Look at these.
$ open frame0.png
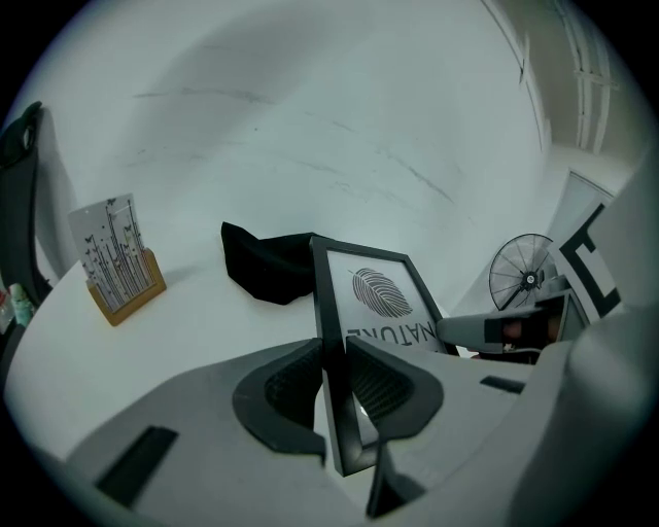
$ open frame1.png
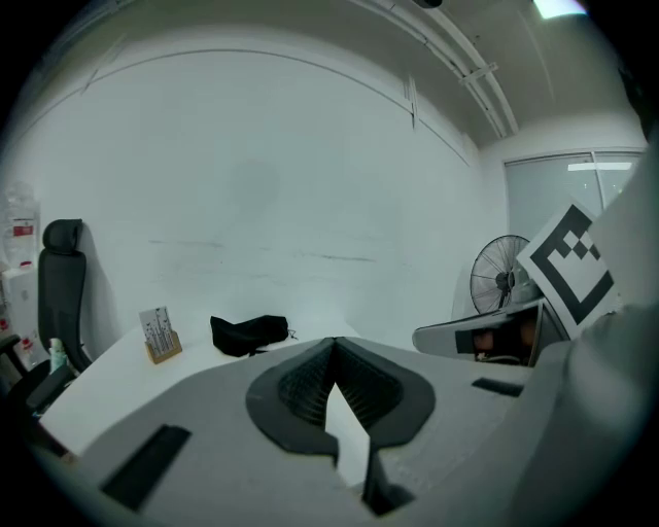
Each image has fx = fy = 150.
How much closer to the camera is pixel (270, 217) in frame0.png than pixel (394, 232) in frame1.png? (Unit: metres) 0.470 meters
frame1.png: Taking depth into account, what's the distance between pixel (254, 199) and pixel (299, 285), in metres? 0.406 meters
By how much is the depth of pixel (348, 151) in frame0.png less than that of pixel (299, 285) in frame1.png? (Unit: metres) 0.342 meters
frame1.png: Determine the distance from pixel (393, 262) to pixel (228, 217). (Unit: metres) 0.853 meters
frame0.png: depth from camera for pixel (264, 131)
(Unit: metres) 0.253 meters
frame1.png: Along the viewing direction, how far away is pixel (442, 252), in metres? 1.053 meters
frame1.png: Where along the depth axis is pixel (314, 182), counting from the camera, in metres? 0.638 meters
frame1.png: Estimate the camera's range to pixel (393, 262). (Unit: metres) 0.863 meters
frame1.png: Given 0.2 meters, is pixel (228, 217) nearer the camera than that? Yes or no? no
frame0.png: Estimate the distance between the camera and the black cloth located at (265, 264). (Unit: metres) 0.246 meters
